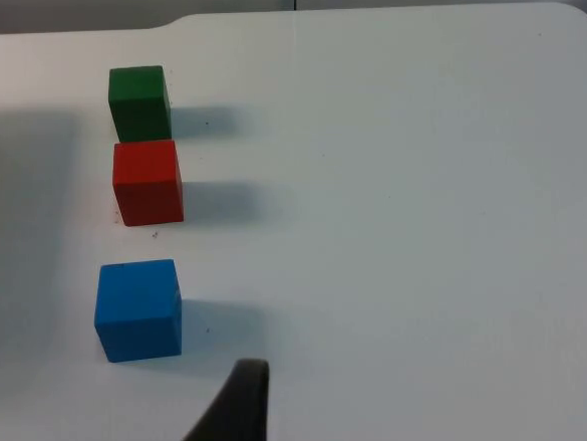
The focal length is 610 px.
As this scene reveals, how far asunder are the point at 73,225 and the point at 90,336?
115 millimetres

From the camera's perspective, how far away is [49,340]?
1.448 feet

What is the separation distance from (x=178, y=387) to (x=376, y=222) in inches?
8.52

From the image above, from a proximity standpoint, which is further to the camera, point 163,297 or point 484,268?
point 484,268

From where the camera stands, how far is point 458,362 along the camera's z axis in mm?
431

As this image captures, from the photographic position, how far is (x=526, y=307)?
46.4 centimetres

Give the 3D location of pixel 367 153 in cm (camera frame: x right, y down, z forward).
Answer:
(7.1, -6.4, 58.6)

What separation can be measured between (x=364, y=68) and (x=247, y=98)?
13.9 centimetres

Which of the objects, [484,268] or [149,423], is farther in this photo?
[484,268]

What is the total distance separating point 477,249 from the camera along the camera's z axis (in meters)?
0.505

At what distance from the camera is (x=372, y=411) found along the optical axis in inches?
15.94

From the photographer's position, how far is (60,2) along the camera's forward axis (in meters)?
0.761

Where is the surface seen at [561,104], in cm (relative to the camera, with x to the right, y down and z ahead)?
(27.7, -11.9, 64.2)

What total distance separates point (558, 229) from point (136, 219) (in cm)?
35.4

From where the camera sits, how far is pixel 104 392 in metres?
0.413

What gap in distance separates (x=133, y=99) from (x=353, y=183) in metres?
0.210

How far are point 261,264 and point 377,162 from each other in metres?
0.164

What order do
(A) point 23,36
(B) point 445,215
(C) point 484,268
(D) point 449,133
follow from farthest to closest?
(A) point 23,36 > (D) point 449,133 > (B) point 445,215 > (C) point 484,268

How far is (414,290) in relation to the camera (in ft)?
1.555

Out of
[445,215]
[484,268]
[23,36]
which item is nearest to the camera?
[484,268]

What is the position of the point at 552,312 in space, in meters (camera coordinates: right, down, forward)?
(0.194, 0.069, 0.461)

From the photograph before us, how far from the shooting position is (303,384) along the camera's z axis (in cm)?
41.8

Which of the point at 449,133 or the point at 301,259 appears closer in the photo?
the point at 301,259
